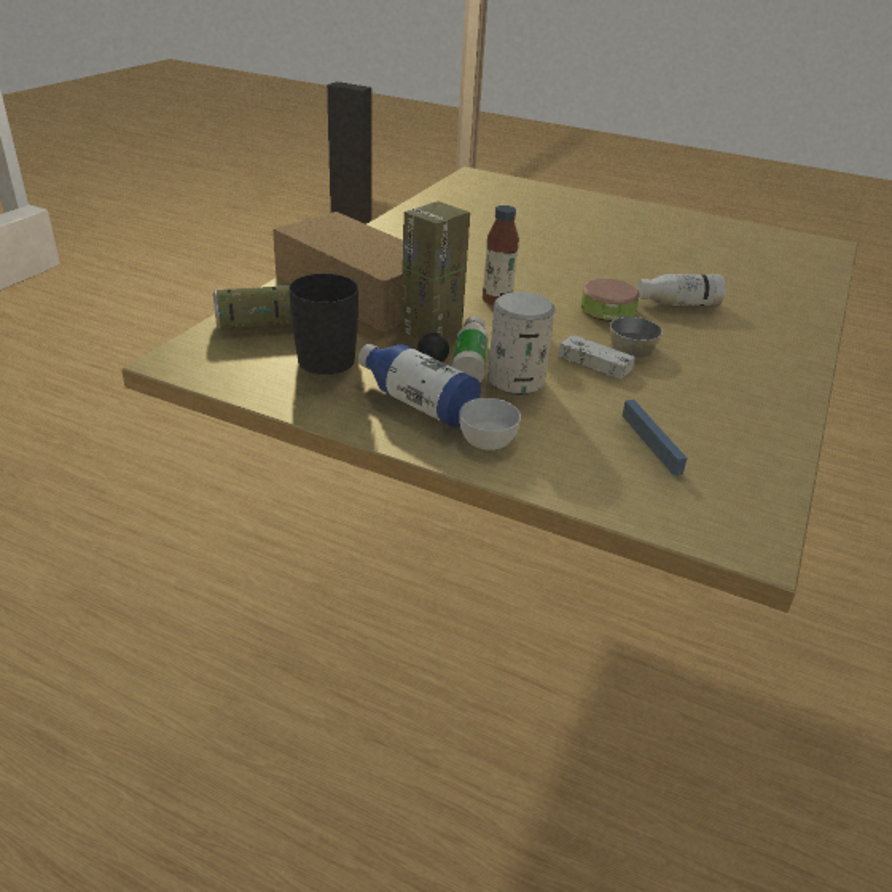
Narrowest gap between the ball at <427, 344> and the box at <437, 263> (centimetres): 2.9cm
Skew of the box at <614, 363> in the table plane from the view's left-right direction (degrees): 36 degrees
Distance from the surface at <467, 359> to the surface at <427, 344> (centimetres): 6.4cm
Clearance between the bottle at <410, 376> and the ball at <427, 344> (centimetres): 3.5cm
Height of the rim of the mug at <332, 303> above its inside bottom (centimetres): 10.0cm
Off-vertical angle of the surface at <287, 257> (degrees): 0 degrees
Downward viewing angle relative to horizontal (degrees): 35 degrees
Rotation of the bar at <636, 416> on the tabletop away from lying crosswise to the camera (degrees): 73 degrees
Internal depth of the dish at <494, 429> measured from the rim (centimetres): 2.5cm
